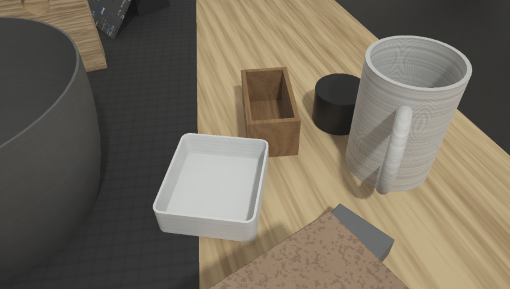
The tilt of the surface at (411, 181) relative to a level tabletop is 90 deg.
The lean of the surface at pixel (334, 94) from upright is 90 deg.
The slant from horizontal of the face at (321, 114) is 90 deg.
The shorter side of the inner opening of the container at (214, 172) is 6.8 centimeters.
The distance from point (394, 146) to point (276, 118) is 14.5 centimeters.
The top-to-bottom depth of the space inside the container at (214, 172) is 2.1 centimeters.
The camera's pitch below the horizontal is 44 deg.
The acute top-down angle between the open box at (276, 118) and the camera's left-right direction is 85 deg.
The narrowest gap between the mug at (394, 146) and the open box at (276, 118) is 4.0 centimeters.
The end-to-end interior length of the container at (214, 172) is 7.7 centimeters.
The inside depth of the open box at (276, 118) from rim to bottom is 3.4 centimeters.
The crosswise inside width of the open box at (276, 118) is 3.4 centimeters.
